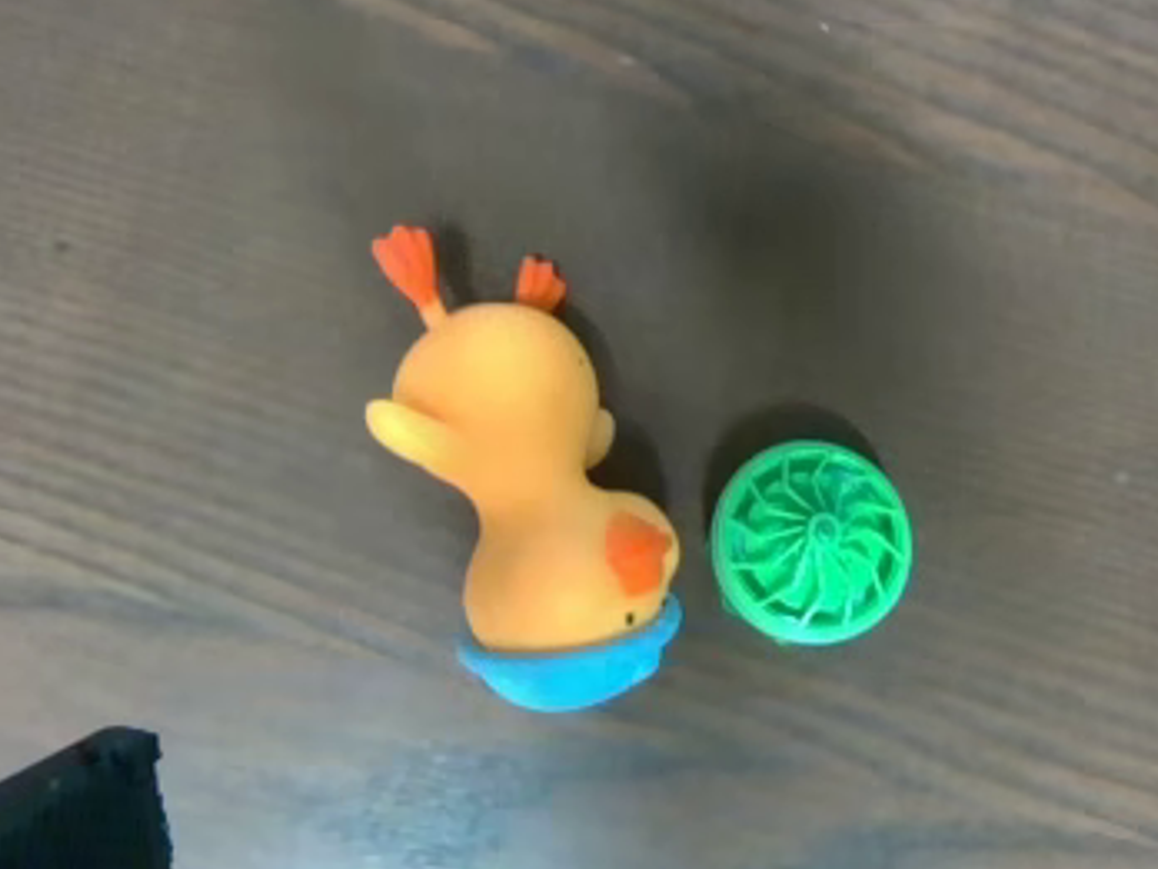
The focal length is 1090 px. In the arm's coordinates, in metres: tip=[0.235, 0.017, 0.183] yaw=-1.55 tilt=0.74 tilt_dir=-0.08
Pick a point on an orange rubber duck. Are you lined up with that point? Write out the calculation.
Orange rubber duck: at (494, 417)
Where the gripper would land if it went straight down: (588, 745)
Error right in the image ≈ -0.026 m
Error up in the image ≈ 0.075 m
Image right, in the arm's axes = (cos(yaw), sin(yaw)) = (cos(-1.55), sin(-1.55)) = (0.021, -1.000)
Image up, in the arm's axes = (-sin(yaw), cos(yaw)) = (1.000, 0.021)
Move = error right · image right + error up · image up = -0.026 · (0.021, -1.000) + 0.075 · (1.000, 0.021) = (0.074, 0.028) m
New position = tip + move = (0.235, 0.017) + (0.074, 0.028) = (0.309, 0.045) m
Distance to move = √(0.074² + 0.028²) = 0.079 m
Lined up (within 0.02 m)? 0.079 ≥ 0.02, so no
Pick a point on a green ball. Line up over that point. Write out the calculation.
Green ball: at (810, 524)
Where the gripper would land if it went straight down: (588, 745)
Error right in the image ≈ 0.052 m
Error up in the image ≈ 0.054 m
Image right, in the arm's axes = (cos(yaw), sin(yaw)) = (cos(-1.55), sin(-1.55)) = (0.021, -1.000)
Image up, in the arm's axes = (-sin(yaw), cos(yaw)) = (1.000, 0.021)
Move = error right · image right + error up · image up = 0.052 · (0.021, -1.000) + 0.054 · (1.000, 0.021) = (0.055, -0.051) m
New position = tip + move = (0.235, 0.017) + (0.055, -0.051) = (0.290, -0.034) m
Distance to move = √(0.055² + (-0.051)²) = 0.075 m
Already lined up (within 0.02 m)? 0.075 ≥ 0.02, so no
